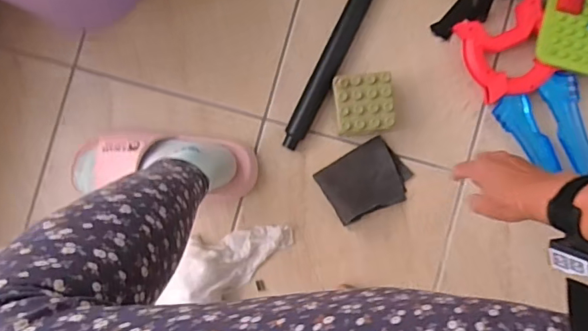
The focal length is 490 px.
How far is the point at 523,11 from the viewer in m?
0.70

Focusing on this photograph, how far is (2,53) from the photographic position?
731 millimetres

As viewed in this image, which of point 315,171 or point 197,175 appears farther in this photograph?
point 315,171

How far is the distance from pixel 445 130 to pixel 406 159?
74 mm

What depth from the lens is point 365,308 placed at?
0.33 meters

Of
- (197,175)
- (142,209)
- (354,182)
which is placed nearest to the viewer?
(142,209)

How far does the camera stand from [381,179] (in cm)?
70.5

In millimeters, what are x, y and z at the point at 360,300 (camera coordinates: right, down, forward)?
(47, 95, 351)

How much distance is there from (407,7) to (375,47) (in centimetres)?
7.5

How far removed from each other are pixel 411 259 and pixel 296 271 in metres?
0.17

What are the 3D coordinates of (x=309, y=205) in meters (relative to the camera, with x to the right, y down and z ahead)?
(0.023, 0.058, 0.731)

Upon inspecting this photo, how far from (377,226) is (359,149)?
0.383 feet

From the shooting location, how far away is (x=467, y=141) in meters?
0.73

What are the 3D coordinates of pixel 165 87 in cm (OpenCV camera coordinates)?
(-19.6, -11.9, 74.6)

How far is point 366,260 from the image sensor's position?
2.400 ft

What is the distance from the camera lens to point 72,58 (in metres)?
0.74

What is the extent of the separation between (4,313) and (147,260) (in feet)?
0.40

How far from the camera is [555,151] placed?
0.71 m

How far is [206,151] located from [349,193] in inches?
8.03

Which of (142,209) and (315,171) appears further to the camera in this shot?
(315,171)

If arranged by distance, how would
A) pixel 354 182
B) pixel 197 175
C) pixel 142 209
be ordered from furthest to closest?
pixel 354 182 > pixel 197 175 > pixel 142 209

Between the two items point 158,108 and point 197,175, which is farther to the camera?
point 158,108

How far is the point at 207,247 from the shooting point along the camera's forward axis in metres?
0.70
